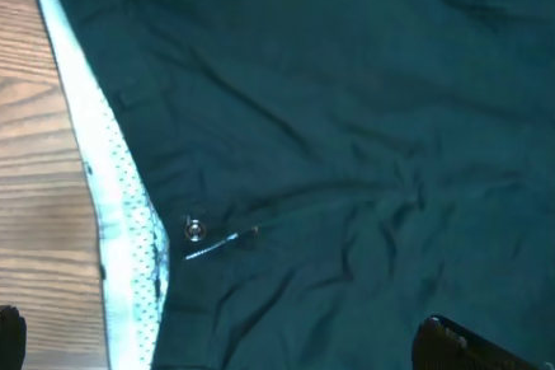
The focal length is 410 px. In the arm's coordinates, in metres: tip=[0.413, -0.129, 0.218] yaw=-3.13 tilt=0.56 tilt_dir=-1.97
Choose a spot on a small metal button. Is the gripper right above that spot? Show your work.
Small metal button: pixel (193, 229)
Going straight down, the gripper lands at: (150, 242)
Error right in the picture ≈ 0.034 m
Error up in the picture ≈ 0.010 m
Picture right, in the arm's axes = (cos(yaw), sin(yaw)) = (cos(-3.13), sin(-3.13)) = (-1.000, -0.012)
Picture up, in the arm's axes = (-sin(yaw), cos(yaw)) = (0.012, -1.000)
Move = error right × picture right + error up × picture up = 0.034 × (-1.000, -0.012) + 0.010 × (0.012, -1.000) = (-0.034, -0.010) m
New position = tip + move = (0.413, -0.129) + (-0.034, -0.010) = (0.379, -0.139) m
Length of the move = √((-0.034)² + (-0.010)²) = 0.035 m
Lined up (within 0.02 m)? 0.035 ≥ 0.02, so no
